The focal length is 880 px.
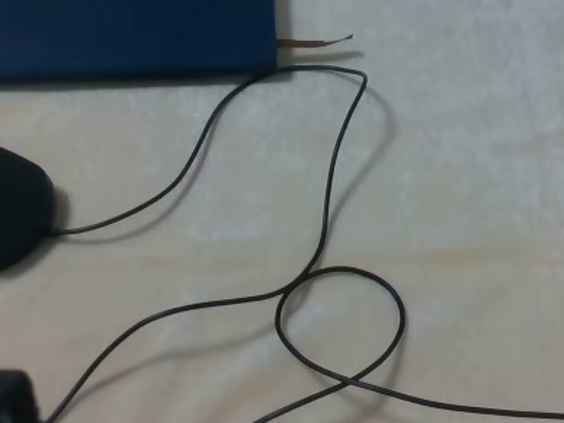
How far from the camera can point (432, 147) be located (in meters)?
0.476

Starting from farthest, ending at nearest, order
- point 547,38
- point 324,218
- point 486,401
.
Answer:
point 547,38, point 324,218, point 486,401

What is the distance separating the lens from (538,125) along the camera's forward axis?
48.4 centimetres

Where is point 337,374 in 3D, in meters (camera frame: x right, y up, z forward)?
(0.025, -0.073, 0.394)

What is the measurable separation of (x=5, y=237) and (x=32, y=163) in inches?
1.82

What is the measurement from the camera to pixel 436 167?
0.467m

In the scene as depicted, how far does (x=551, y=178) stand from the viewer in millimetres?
460

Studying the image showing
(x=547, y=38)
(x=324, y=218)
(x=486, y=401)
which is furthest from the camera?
(x=547, y=38)

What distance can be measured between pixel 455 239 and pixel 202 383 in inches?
5.61

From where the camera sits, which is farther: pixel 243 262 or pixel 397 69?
pixel 397 69

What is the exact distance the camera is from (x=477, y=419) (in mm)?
379

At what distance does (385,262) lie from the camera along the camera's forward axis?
0.430 meters

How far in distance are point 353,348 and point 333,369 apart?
0.047 feet

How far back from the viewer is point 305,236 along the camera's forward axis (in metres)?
0.442

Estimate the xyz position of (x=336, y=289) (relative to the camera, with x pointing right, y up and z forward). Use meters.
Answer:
(0.026, -0.038, 0.422)

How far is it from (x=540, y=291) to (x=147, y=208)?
0.653 ft

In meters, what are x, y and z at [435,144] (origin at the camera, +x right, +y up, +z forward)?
(0.083, 0.036, 0.477)

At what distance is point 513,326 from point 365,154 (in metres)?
0.125

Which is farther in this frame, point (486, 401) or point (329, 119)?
point (329, 119)

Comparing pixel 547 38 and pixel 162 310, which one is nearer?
pixel 162 310

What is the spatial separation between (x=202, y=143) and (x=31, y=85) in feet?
0.352

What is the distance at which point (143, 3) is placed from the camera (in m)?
0.533

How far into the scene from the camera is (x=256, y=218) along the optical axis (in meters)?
0.450
